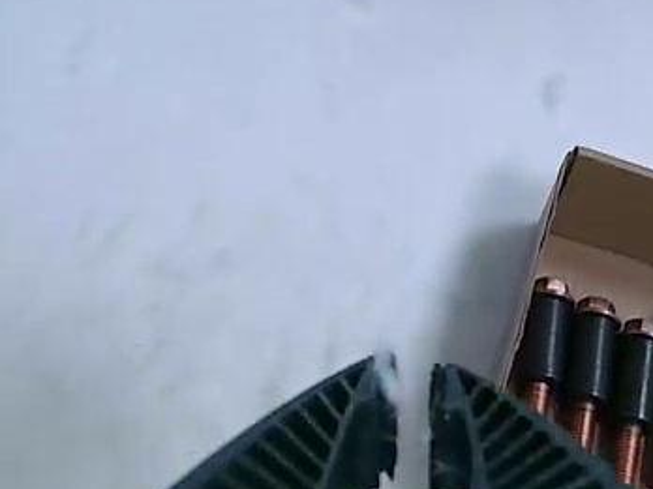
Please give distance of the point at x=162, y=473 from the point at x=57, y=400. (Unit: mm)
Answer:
46 mm.
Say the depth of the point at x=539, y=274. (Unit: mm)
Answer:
345 mm.
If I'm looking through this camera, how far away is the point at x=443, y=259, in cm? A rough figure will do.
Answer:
35 cm.
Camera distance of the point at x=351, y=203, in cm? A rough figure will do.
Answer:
37 cm.
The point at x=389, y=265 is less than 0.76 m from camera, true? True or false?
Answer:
True.
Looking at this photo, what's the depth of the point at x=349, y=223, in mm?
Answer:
359 mm.
